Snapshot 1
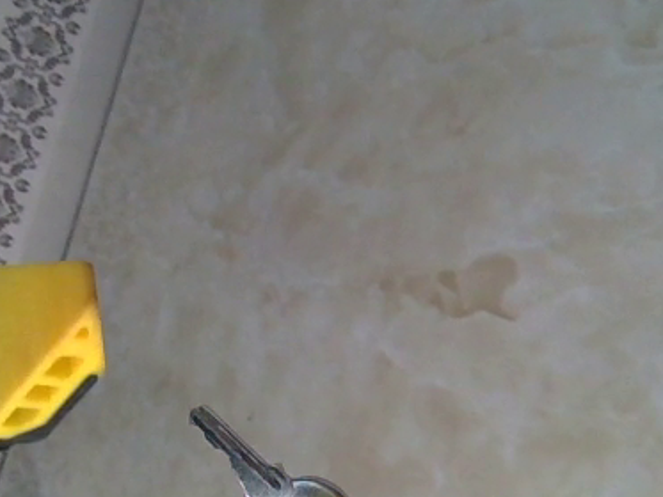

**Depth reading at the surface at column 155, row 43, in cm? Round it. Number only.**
67

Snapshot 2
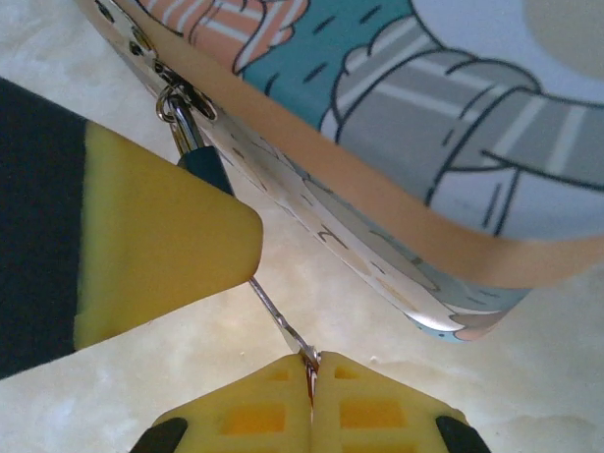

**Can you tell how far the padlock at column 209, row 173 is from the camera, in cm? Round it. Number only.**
9

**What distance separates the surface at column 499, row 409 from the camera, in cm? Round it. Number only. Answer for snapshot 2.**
10

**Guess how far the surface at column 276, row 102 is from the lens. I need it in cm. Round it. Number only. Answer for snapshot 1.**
46

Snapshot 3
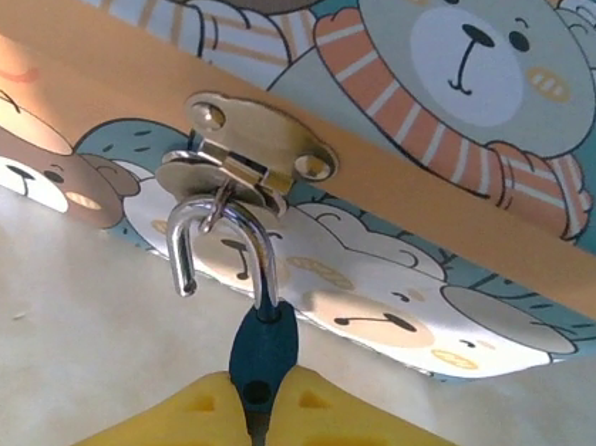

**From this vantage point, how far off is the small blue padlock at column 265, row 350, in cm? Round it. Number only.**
10

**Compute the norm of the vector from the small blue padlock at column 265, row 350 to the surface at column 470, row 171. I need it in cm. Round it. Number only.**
4

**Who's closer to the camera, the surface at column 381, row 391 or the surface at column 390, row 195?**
surface at column 390, row 195

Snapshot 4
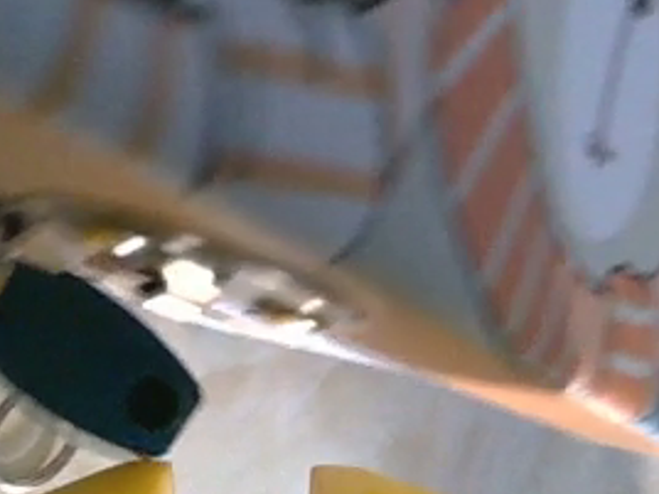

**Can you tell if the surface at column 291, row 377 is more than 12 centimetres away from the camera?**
yes

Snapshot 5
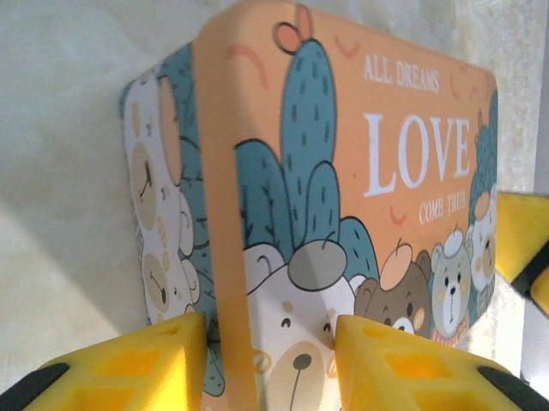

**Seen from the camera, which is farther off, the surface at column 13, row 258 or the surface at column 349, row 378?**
surface at column 13, row 258

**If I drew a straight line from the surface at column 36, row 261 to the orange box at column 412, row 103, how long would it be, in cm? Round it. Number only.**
13

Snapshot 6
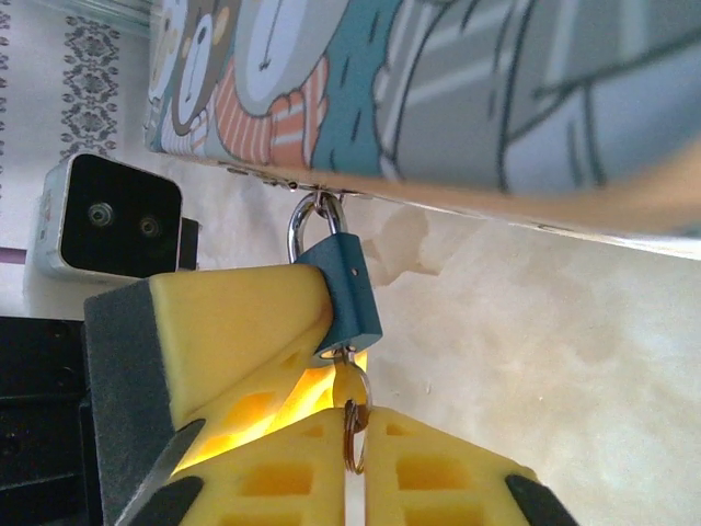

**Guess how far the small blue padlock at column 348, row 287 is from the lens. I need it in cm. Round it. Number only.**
9

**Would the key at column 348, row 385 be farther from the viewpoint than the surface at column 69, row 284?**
no

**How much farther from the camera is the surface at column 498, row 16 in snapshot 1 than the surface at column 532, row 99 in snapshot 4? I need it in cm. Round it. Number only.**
27

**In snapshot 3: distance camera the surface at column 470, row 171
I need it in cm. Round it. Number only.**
7

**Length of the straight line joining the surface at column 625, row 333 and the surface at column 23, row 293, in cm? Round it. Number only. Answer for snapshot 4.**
5

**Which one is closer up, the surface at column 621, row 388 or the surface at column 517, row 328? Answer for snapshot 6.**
surface at column 621, row 388

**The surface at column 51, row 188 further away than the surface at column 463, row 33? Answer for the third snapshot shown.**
yes

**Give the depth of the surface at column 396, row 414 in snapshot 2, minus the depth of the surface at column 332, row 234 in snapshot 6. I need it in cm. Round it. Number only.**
-3

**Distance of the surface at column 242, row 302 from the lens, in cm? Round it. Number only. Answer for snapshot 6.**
9

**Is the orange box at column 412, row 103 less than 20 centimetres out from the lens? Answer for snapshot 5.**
yes

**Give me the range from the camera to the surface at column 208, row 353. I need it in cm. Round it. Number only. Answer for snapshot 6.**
9

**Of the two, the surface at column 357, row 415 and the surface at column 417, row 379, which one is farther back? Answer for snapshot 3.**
surface at column 417, row 379

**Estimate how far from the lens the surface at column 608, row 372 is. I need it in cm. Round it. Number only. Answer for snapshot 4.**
7

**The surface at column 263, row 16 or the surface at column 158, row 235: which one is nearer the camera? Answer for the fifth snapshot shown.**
surface at column 263, row 16

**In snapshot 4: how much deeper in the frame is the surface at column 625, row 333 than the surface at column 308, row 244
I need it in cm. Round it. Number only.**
3

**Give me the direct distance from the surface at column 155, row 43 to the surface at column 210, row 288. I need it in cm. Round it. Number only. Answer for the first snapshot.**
32

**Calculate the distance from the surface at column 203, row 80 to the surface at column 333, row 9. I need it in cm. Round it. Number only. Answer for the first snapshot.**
16

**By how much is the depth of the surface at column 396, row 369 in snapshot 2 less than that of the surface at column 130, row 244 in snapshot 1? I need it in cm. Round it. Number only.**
46

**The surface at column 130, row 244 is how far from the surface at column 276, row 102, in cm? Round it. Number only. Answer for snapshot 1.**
19

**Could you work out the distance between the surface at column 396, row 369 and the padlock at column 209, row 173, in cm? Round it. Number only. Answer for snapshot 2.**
8

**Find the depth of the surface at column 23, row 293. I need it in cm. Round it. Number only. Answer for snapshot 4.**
9

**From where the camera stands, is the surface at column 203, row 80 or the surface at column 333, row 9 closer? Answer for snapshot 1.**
surface at column 333, row 9

